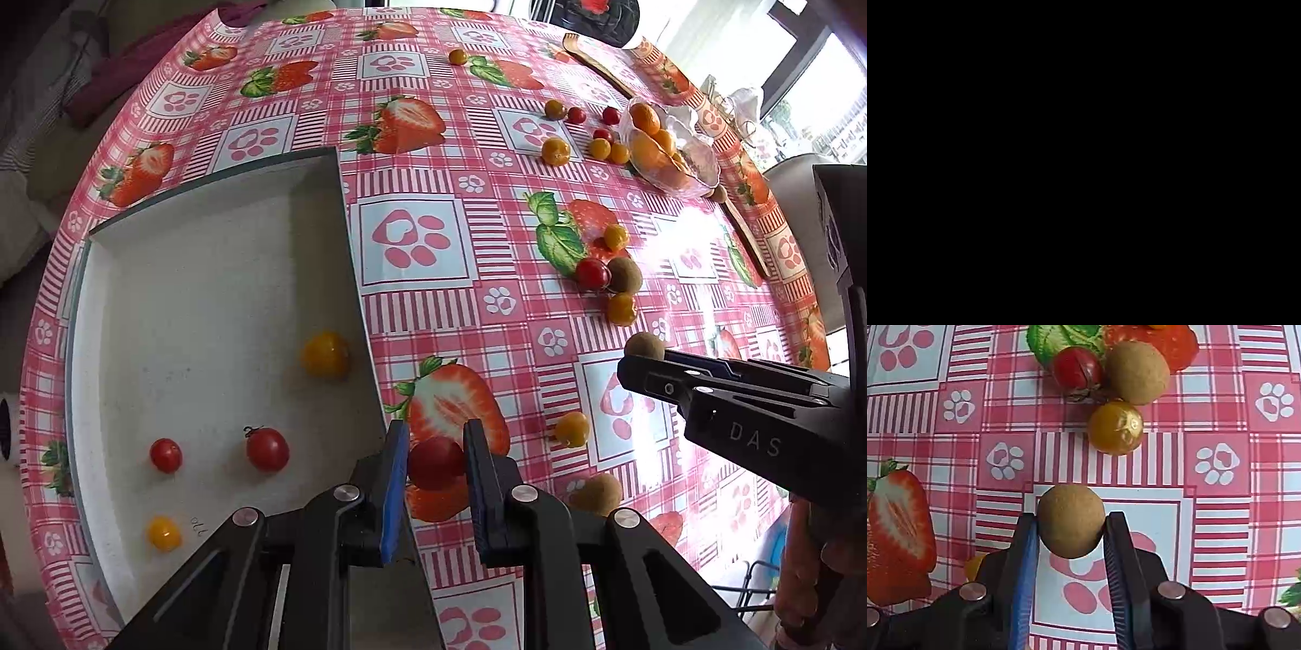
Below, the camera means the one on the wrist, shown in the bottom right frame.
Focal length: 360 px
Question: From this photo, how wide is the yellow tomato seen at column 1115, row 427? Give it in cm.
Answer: About 2.3 cm.

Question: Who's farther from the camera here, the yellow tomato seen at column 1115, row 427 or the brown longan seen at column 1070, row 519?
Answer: I'd go with the yellow tomato.

